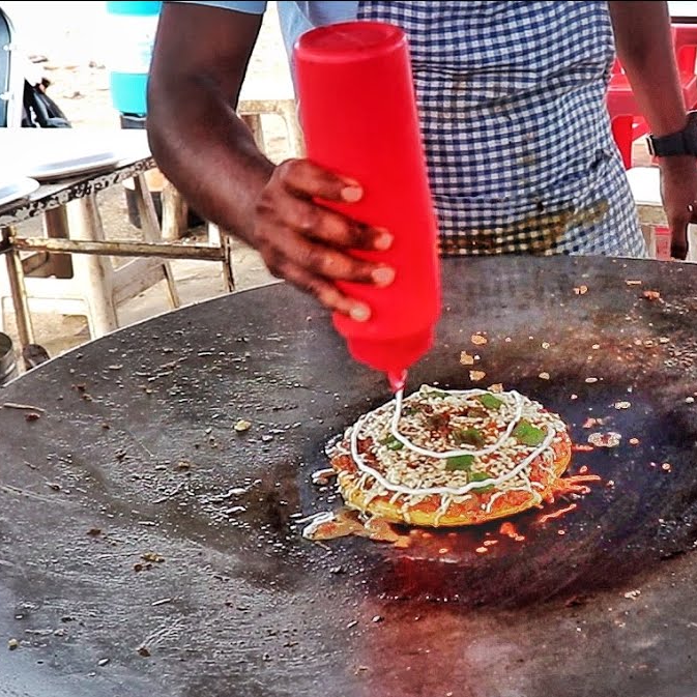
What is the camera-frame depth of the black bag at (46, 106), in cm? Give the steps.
Edge pixels: (44, 79), (44, 128)
Physical span across the view ≈ 22.8 cm
Span in pixels = 128 - 79 = 49 px
Focal length ≈ 1200 px
Distance from the camera = focal length × physical span / span in pixels = 1200 × 22.8 / 49 = 558.4 cm
